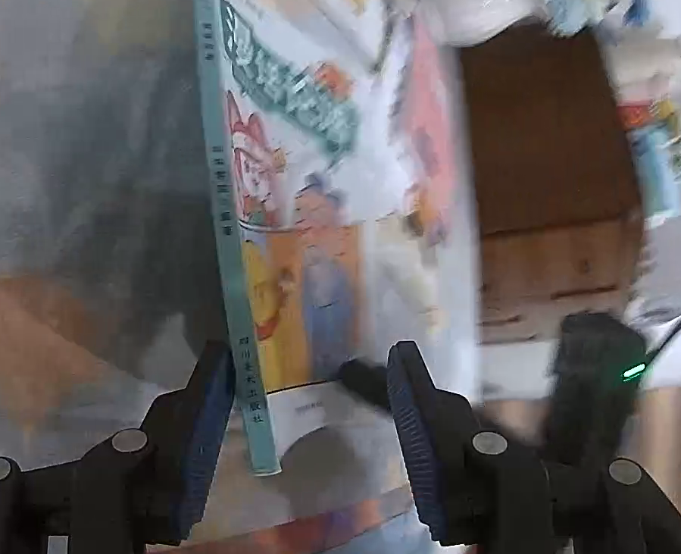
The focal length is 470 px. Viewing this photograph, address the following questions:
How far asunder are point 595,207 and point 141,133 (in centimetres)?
55.3

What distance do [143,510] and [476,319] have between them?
1.760 feet

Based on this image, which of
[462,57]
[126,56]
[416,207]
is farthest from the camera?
[462,57]

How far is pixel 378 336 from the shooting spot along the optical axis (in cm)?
30.2

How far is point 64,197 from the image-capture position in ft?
0.419

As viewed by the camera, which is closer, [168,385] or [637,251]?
[168,385]

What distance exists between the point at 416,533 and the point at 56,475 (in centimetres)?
35.8

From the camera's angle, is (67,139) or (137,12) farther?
(137,12)

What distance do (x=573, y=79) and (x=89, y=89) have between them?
652 millimetres

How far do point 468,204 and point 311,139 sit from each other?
39.0cm

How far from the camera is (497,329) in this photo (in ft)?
4.428

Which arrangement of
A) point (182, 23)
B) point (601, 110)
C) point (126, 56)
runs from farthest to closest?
point (601, 110), point (182, 23), point (126, 56)

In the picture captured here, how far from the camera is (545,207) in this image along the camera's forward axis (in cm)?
56.8

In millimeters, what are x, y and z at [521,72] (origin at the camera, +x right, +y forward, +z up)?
(281, 620, 303)

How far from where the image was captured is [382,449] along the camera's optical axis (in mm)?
304

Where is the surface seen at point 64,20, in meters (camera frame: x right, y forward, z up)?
(-0.096, 0.122, 0.087)

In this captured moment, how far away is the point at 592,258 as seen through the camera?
66.3 centimetres

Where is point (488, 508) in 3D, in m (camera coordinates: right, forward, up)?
(0.026, 0.070, -0.040)

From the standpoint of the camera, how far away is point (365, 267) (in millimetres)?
294

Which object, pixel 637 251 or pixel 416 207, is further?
pixel 637 251

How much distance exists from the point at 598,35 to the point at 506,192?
12.12 inches

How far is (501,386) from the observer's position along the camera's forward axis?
1750 millimetres

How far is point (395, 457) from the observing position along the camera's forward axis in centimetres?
32.1
